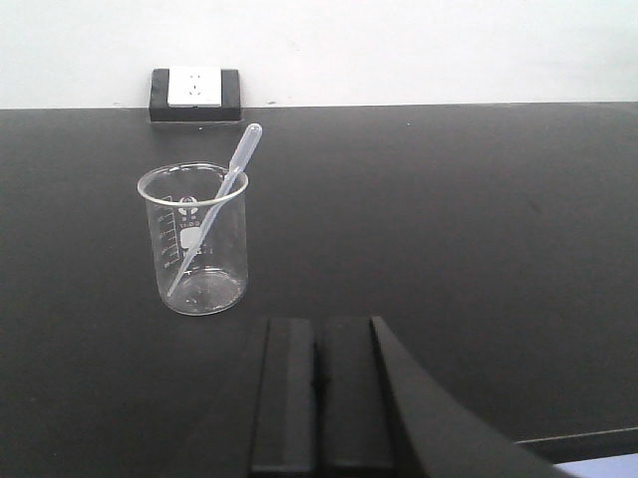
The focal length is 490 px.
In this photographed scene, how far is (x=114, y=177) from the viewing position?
59.9cm

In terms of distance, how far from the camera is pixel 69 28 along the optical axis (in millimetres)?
805

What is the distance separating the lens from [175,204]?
0.320 m

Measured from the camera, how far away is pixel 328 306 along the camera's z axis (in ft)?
1.255

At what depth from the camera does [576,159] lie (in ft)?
2.269

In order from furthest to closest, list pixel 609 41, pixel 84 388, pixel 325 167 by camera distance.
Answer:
pixel 609 41 > pixel 325 167 > pixel 84 388

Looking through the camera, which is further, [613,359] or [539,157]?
[539,157]

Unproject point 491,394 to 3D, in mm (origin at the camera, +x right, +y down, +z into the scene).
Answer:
(108, 107, 309)

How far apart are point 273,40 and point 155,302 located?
0.611m

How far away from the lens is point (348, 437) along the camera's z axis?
7.8cm

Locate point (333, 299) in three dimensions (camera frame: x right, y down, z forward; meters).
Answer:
(0.012, 0.060, 0.390)

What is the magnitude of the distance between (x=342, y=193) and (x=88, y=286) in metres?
0.288

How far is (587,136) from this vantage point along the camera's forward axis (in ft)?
2.575

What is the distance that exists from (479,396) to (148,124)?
66.7 centimetres

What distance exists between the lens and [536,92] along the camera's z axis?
97.4 centimetres

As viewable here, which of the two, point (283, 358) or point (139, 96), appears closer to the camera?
point (283, 358)

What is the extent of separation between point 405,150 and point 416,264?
308 mm
